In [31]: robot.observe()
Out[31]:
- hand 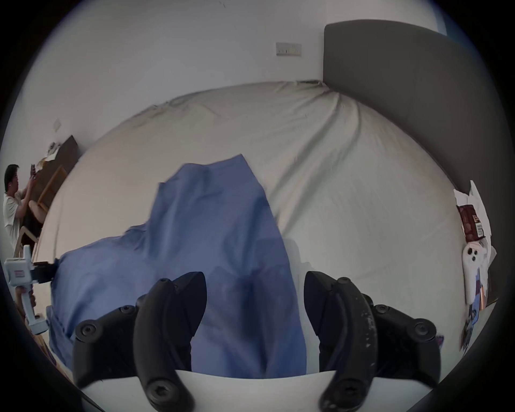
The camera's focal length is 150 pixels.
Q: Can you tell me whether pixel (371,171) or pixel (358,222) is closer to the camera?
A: Pixel (358,222)
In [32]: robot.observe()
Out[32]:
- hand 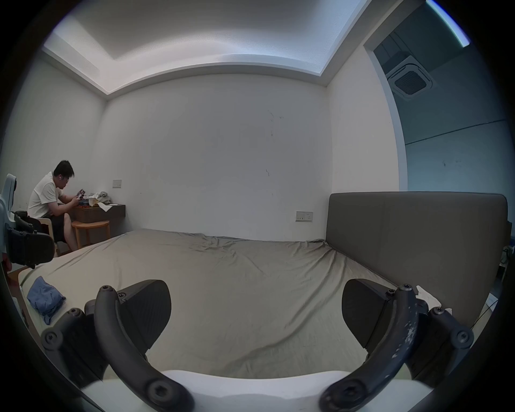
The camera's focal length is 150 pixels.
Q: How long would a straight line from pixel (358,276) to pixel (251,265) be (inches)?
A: 25.4 inches
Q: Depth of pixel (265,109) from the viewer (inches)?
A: 54.3 inches
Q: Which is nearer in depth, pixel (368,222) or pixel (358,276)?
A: Pixel (358,276)
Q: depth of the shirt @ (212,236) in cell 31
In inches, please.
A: 8.2 inches
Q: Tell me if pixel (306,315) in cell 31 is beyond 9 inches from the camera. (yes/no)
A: No
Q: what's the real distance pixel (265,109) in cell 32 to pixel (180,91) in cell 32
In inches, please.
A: 41.4 inches
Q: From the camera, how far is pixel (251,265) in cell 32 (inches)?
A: 34.3 inches
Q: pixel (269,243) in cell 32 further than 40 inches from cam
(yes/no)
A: Yes
